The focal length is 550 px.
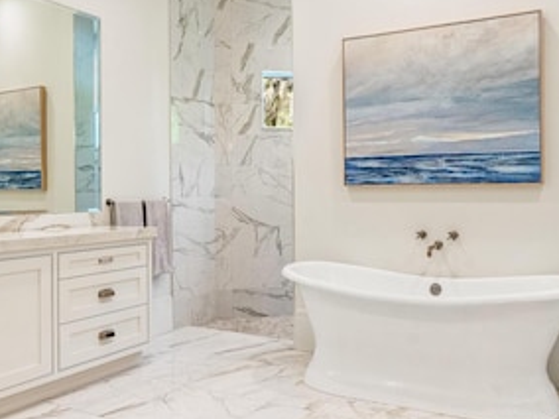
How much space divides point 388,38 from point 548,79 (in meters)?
0.93

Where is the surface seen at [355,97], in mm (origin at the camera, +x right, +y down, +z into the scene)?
(474, -701, 3357)

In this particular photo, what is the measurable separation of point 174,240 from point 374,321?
2067mm

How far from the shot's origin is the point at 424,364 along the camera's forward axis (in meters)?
2.70

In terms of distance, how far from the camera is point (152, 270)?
3.96 m

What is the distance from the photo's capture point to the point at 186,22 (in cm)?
440

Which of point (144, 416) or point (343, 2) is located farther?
point (343, 2)

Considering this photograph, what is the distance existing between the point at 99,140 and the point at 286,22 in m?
2.11

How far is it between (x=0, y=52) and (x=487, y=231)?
9.66ft

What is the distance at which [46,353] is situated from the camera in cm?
283

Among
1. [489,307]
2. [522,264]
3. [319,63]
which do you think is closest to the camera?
[489,307]

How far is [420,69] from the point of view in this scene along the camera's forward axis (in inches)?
124

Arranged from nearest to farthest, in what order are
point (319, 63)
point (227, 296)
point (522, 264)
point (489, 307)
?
point (489, 307) → point (522, 264) → point (319, 63) → point (227, 296)

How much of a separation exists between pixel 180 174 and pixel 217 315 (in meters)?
1.29

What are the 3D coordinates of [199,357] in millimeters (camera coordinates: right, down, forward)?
(-513, 952, 3634)

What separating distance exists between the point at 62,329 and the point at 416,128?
224 cm

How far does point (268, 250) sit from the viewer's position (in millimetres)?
4888

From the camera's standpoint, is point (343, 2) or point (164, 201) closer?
point (343, 2)

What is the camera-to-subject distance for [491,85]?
2.97m

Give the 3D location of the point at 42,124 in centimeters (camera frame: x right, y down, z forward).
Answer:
(-144, -52, 336)

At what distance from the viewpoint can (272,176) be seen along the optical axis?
492 cm

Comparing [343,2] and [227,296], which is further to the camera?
[227,296]

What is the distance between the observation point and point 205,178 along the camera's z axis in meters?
4.71
